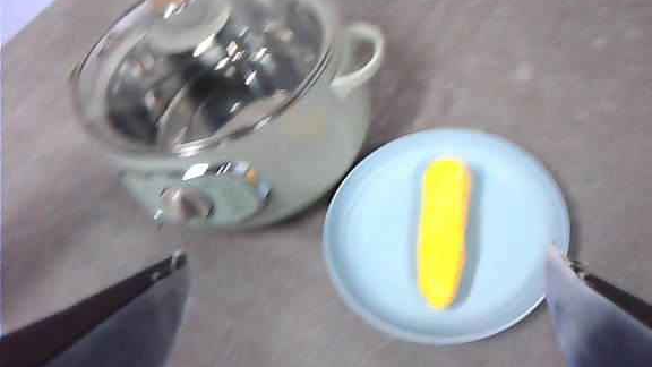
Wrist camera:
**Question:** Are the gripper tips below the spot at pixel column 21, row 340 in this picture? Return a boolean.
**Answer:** False.

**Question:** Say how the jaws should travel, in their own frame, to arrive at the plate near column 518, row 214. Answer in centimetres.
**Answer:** It's 13 centimetres to the right, 12 centimetres down and 28 centimetres forward in the gripper's frame.

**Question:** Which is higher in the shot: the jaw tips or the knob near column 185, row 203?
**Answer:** In the shot, the knob near column 185, row 203 appears higher than the jaw tips.

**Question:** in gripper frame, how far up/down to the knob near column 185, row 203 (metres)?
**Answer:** The up/down move of the end effector in its own frame that lines it up with the knob near column 185, row 203 is 0.10 metres down.

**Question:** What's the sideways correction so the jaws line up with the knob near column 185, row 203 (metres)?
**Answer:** Best guess: 0.15 metres to the left.

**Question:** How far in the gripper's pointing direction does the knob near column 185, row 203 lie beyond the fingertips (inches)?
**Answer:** About 10 inches along the axis.

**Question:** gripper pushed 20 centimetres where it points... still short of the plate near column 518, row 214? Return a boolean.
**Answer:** True

